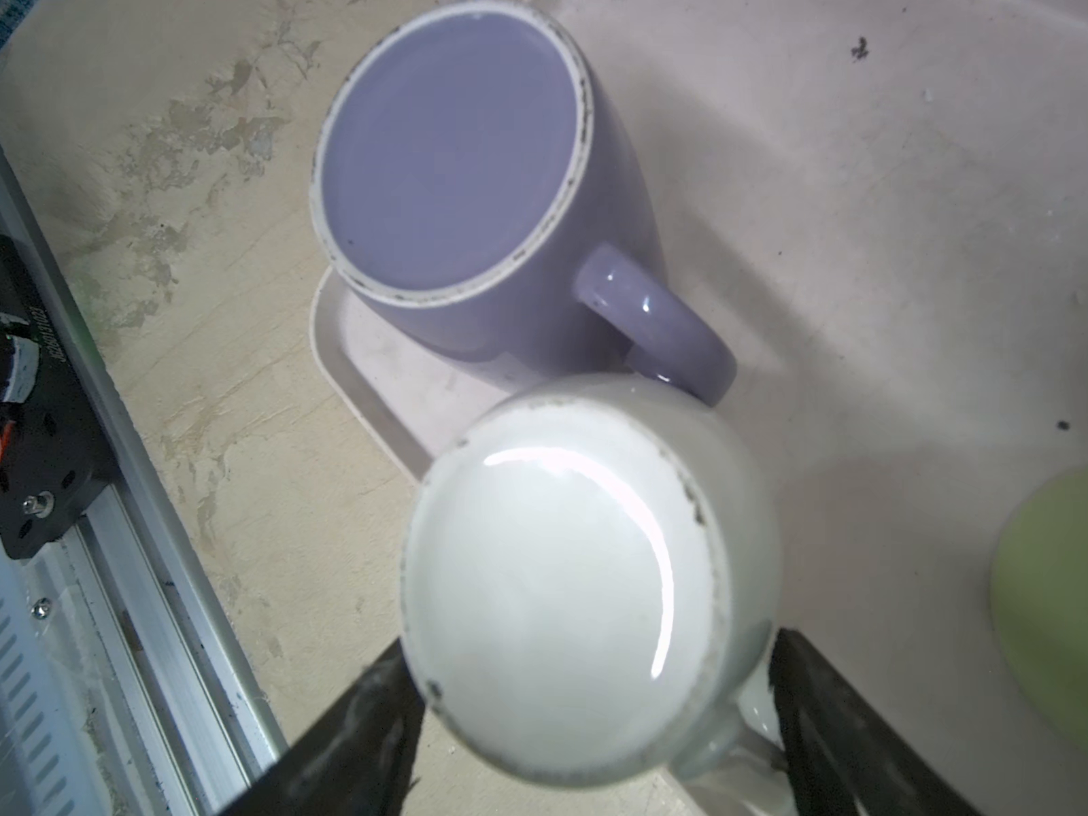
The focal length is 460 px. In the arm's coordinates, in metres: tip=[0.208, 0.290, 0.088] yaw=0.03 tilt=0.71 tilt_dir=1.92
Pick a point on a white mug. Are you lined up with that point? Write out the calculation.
White mug: at (591, 570)
Spot straight below the gripper: (595, 664)
Offset right in the image ≈ 0.008 m
Offset up in the image ≈ 0.022 m
Image right, in the arm's axes = (cos(yaw), sin(yaw)) = (cos(0.03), sin(0.03)) = (1.000, 0.030)
Image up, in the arm's axes = (-sin(yaw), cos(yaw)) = (-0.030, 1.000)
Move = offset right · image right + offset up · image up = 0.008 · (1.000, 0.030) + 0.022 · (-0.030, 1.000) = (0.007, 0.022) m
New position = tip + move = (0.208, 0.290) + (0.007, 0.022) = (0.215, 0.312) m
Length of the move = √(0.007² + 0.022²) = 0.023 m
Lined up (within 0.02 m)? 0.023 ≥ 0.02, so no
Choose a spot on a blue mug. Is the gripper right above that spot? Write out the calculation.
Blue mug: at (479, 196)
Spot straight below the gripper: (595, 664)
Offset right in the image ≈ -0.022 m
Offset up in the image ≈ 0.094 m
Image right, in the arm's axes = (cos(yaw), sin(yaw)) = (cos(0.03), sin(0.03)) = (1.000, 0.030)
Image up, in the arm's axes = (-sin(yaw), cos(yaw)) = (-0.030, 1.000)
Move = offset right · image right + offset up · image up = -0.022 · (1.000, 0.030) + 0.094 · (-0.030, 1.000) = (-0.025, 0.093) m
New position = tip + move = (0.208, 0.290) + (-0.025, 0.093) = (0.183, 0.383) m
Length of the move = √((-0.025)² + 0.093²) = 0.096 m
Lined up (within 0.02 m)? 0.096 ≥ 0.02, so no
